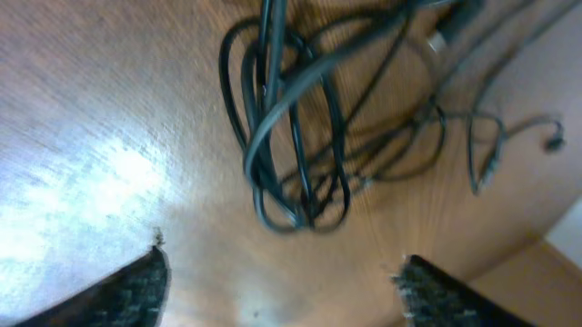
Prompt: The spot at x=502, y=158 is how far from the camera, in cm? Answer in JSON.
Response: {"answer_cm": 31.5}

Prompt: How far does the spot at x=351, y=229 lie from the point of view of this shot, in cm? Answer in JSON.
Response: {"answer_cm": 27.8}

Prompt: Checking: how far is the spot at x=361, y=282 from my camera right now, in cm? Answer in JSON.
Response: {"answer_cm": 40.6}

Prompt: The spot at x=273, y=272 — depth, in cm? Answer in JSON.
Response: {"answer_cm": 27.4}

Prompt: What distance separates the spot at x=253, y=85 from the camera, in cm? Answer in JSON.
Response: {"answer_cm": 13.2}

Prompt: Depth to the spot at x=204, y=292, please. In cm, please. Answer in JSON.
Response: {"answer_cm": 24.6}

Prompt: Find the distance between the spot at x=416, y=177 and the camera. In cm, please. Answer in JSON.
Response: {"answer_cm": 26.2}

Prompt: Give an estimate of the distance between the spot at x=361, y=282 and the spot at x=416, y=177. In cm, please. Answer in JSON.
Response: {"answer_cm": 20.9}

